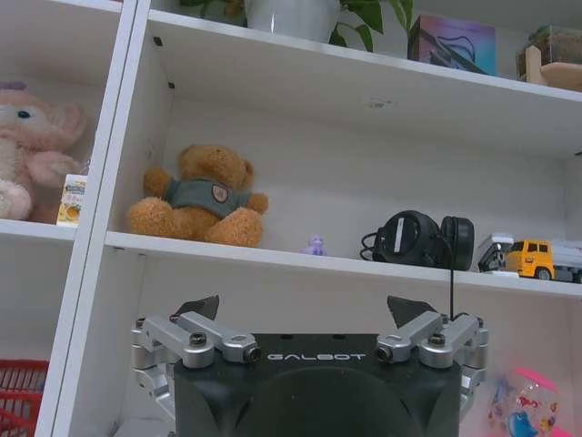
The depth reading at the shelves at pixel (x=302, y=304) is 73.6 centimetres.
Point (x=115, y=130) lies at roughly 50.3 centimetres from the camera.
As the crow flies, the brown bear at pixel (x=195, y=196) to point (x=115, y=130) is 16.6 centimetres.
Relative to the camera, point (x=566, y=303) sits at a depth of 81.8 centimetres.
